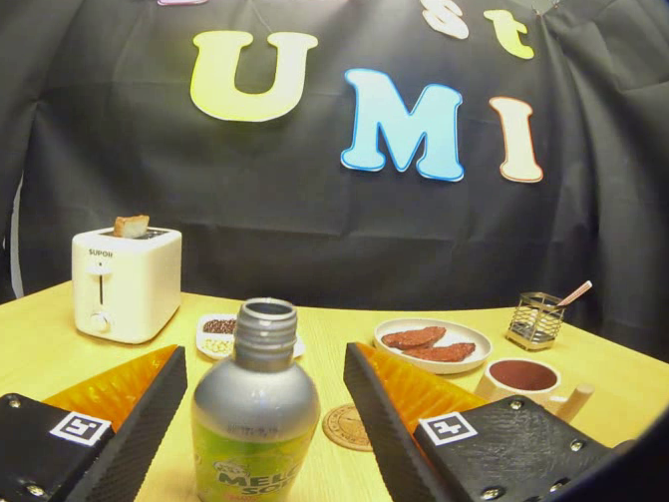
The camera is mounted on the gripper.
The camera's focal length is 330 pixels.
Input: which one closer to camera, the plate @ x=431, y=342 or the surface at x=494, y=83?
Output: The nearer one is the plate @ x=431, y=342.
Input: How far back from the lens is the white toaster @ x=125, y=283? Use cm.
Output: 34.4 centimetres or so.
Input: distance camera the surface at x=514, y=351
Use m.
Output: It's roughly 0.480 metres from the lens.
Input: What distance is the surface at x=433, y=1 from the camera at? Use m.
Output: That's 0.730 metres.
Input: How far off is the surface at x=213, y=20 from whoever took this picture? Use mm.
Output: 599 millimetres or so.
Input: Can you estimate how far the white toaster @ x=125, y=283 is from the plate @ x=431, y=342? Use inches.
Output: About 18.6 inches.
